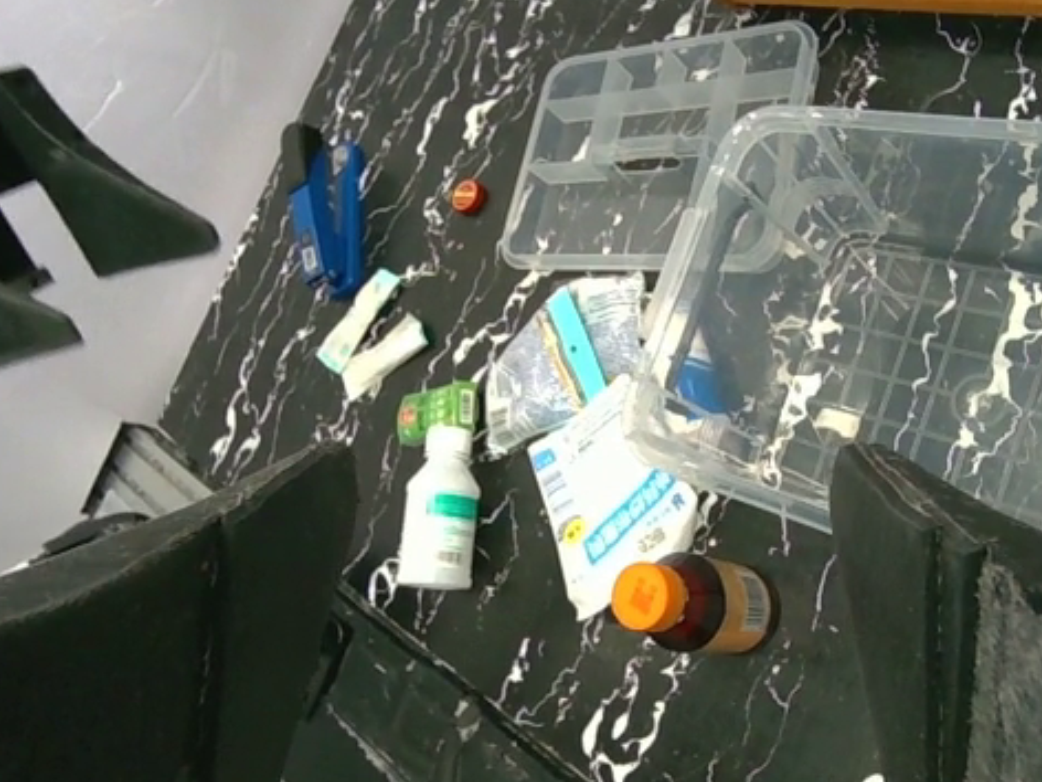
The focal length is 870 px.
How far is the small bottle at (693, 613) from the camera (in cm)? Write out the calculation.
Real span ≈ 4.1 cm
Opposite edges: (692, 651), (696, 556)
Apparent span = √((696 − 692)² + (651 − 556)²) = 95 px
Depth = focal length × real span ÷ apparent span = 870 × 4.1 ÷ 95 = 37.5 cm
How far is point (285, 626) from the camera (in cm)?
11.7
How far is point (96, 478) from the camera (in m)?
0.83
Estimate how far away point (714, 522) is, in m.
0.47
